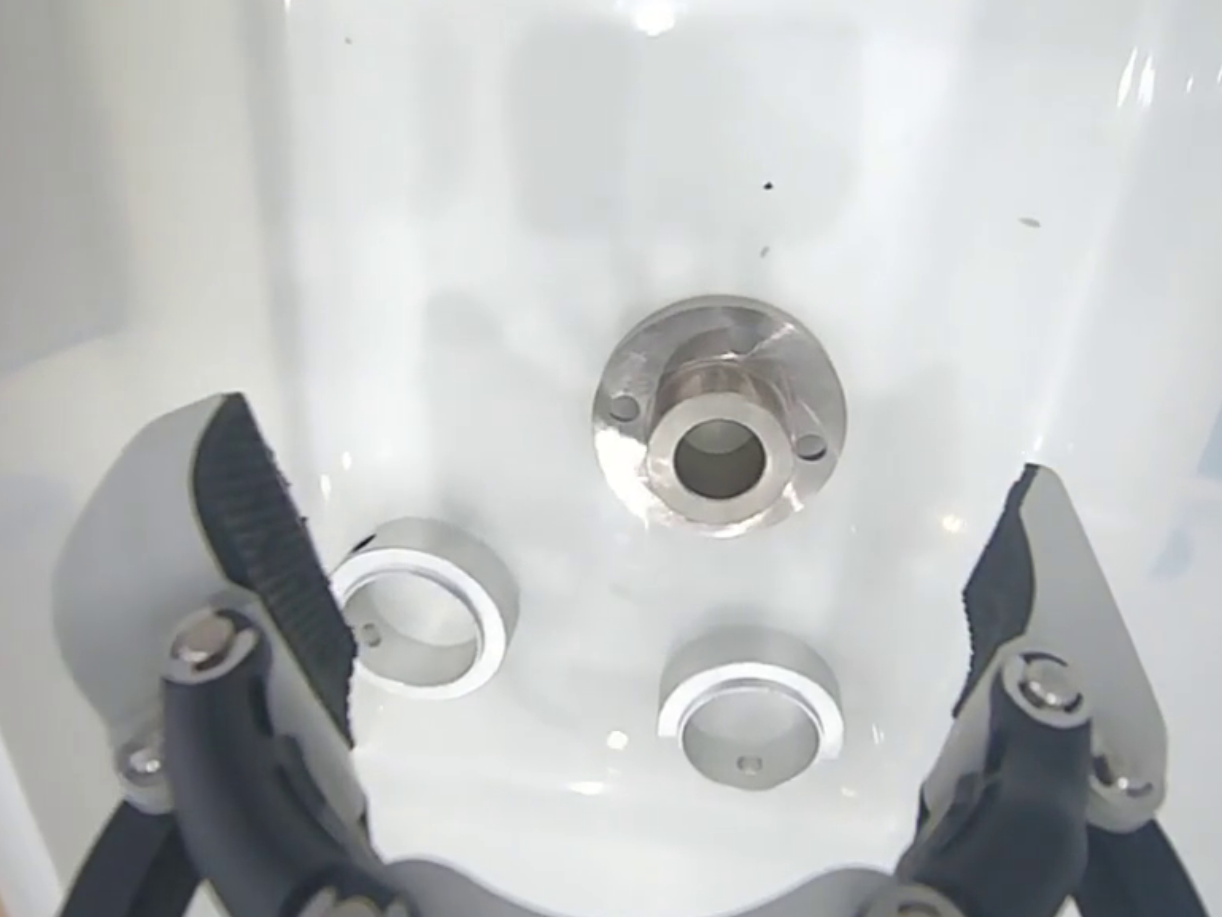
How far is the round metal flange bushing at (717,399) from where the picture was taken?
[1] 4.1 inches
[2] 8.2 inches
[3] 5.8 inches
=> [3]
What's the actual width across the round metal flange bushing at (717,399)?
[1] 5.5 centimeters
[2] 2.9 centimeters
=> [1]
